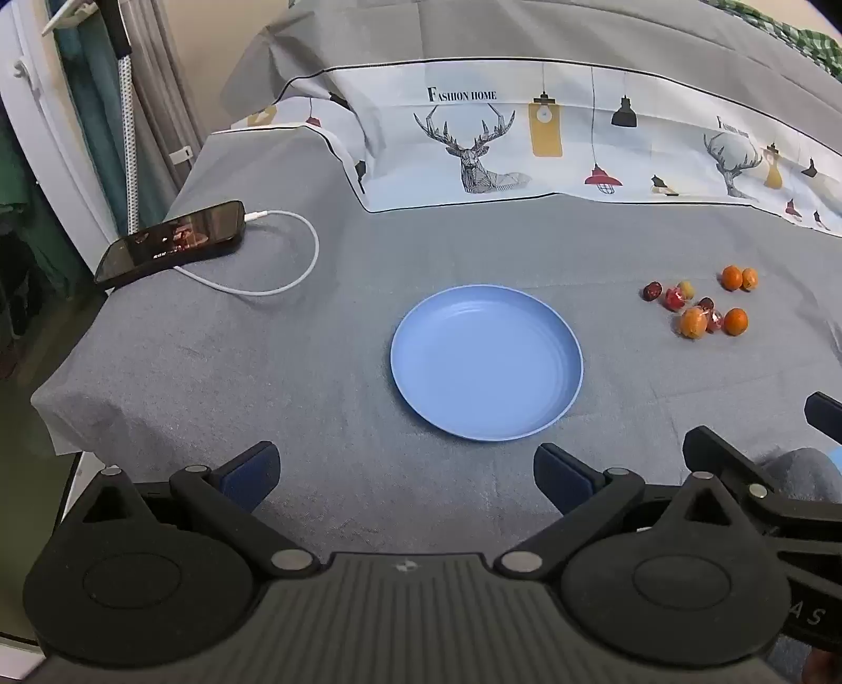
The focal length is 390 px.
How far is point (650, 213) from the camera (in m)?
0.573
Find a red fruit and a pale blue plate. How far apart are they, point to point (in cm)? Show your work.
Red fruit: at (673, 300), depth ≈ 43.5 cm
Pale blue plate: at (487, 362), depth ≈ 41.0 cm
Gap across the image ≈ 28.4 cm
Depth gap = 43.5 − 41.0 = 2.5 cm
Distance = √(gap across the image² + depth gap²) = √(28.4² + 2.5²) = 28.5 cm
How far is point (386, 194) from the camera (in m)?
0.639
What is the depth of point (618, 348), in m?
0.412
